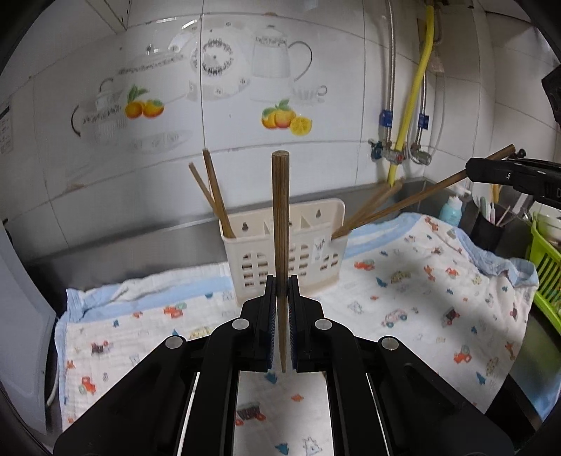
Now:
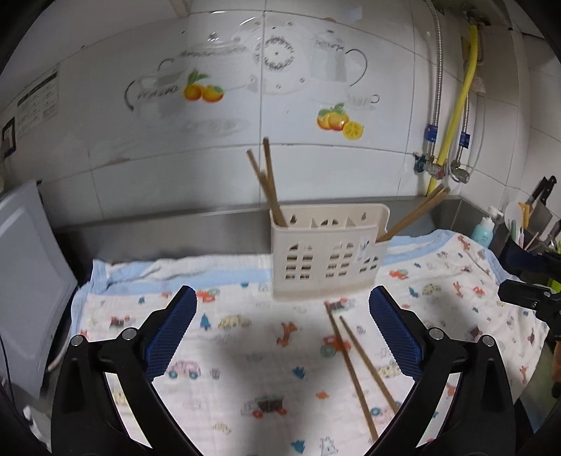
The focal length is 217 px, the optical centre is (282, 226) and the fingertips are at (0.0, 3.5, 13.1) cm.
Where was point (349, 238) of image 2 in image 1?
[302, 240]
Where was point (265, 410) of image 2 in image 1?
[244, 418]
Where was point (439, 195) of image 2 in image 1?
[392, 186]
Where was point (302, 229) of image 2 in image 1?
[251, 238]
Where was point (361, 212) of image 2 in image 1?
[315, 210]
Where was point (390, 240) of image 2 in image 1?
[348, 234]
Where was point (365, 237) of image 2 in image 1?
[320, 237]
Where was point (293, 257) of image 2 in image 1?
[248, 266]
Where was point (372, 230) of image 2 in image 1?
[325, 229]
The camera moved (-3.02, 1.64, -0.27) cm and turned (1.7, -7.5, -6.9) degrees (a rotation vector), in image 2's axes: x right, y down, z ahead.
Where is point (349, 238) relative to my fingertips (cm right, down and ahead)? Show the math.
Match in image 1: (302, 240)
Lens distortion: too large to triangulate
Depth by eye ≈ 28.8 cm
Right of the camera ≈ 9.2 cm
Down from the camera ≈ 1.6 cm
From the fingertips = (right, down, depth) - fingertips = (9.2, 1.6, 28.8) - (0.0, 3.5, 13.1) = (9.2, -1.9, 15.7) cm
Between the fingers? no
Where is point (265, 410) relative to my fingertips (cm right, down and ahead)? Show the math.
Match in image 1: (244, 418)
Lens distortion: too large to triangulate
Depth by eye ≈ 18.7 cm
Right of the camera ≈ -2.1 cm
Down from the camera ≈ 21.8 cm
From the fingertips = (right, down, depth) - fingertips = (-2.1, 21.8, 18.7) - (0.0, 3.5, 13.1) = (-2.1, 18.3, 5.6) cm
Between the fingers? no
